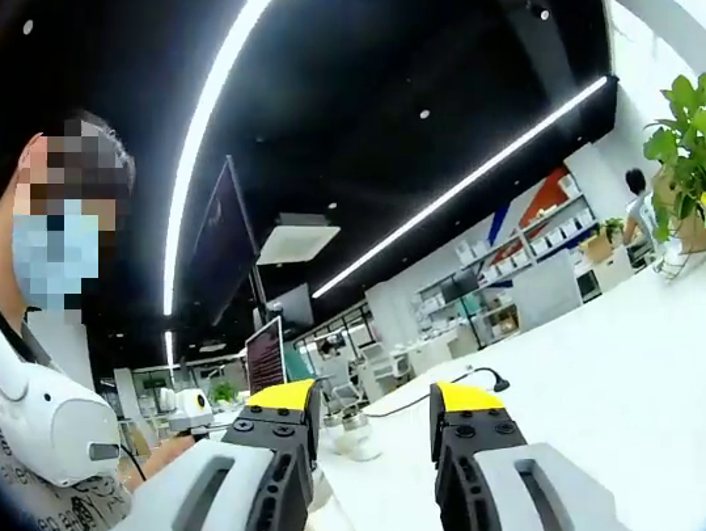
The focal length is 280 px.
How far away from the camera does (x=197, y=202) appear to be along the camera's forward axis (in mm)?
2601

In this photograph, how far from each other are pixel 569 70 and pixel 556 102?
0.598 meters

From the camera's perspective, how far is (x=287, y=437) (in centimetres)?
6.8

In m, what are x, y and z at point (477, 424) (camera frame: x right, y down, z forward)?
(0.037, 0.050, 0.069)

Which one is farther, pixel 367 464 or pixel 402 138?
pixel 402 138

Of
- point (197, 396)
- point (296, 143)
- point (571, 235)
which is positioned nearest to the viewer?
point (197, 396)

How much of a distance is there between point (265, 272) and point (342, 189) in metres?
2.047

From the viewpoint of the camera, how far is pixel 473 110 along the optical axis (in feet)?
8.416

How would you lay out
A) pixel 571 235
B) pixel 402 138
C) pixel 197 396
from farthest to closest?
pixel 571 235 → pixel 402 138 → pixel 197 396

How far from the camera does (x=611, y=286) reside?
1.680 meters

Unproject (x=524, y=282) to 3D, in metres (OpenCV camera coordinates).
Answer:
(1.021, 0.109, 1.422)

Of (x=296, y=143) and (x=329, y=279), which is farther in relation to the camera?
(x=329, y=279)

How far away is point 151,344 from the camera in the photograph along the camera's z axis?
433.2 cm

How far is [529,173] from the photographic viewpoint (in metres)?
4.082

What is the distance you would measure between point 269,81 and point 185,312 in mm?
4395

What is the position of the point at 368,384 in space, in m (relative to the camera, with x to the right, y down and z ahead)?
(0.213, 1.810, 3.914)

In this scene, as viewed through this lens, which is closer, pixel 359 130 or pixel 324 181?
pixel 359 130

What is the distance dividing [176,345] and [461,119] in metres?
6.219

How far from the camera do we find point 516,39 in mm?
1670

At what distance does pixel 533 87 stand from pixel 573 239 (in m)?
2.675

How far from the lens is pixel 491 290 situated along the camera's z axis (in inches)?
194.06

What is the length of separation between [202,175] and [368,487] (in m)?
2.788

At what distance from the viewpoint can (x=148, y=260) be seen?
3006 mm
